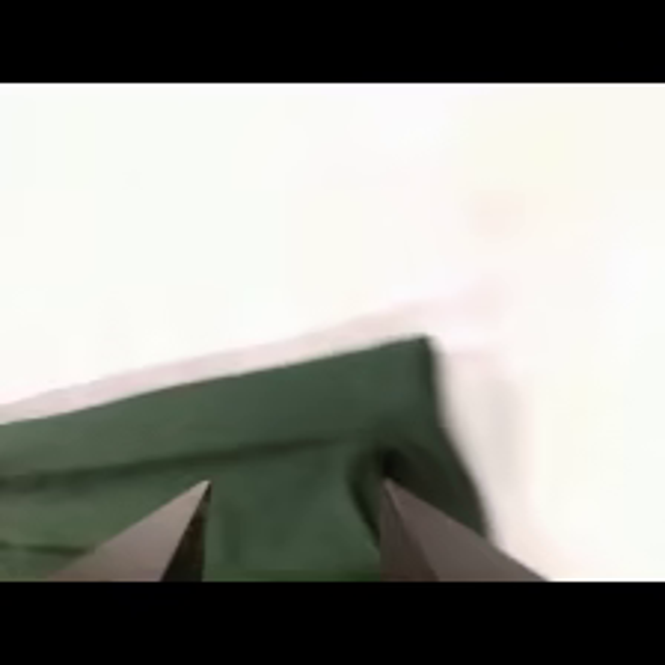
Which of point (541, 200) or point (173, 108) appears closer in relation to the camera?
point (541, 200)

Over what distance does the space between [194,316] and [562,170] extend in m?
0.191

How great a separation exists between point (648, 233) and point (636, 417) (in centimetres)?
5.6

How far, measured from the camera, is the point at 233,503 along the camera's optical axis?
323mm

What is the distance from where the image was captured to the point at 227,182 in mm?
316

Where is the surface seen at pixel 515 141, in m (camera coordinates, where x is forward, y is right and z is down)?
(0.224, 0.074, -0.075)

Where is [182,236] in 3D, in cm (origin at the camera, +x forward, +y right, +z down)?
(34.2, -5.3, -6.7)

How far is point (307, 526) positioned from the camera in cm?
30.2

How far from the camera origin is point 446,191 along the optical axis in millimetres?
242

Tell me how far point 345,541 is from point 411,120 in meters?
0.173

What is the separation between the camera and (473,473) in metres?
0.254

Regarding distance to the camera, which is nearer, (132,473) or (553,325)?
(553,325)

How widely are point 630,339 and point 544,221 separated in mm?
46

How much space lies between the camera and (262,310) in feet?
1.028

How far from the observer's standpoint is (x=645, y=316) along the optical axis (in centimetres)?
20.6

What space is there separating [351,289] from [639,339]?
0.109 metres

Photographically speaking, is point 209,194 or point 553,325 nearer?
point 553,325

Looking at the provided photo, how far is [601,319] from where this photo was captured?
21.5cm

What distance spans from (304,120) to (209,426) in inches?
5.64

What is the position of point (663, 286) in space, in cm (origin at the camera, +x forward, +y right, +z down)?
(20.2, 11.1, -2.5)

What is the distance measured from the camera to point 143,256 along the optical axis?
0.366 m
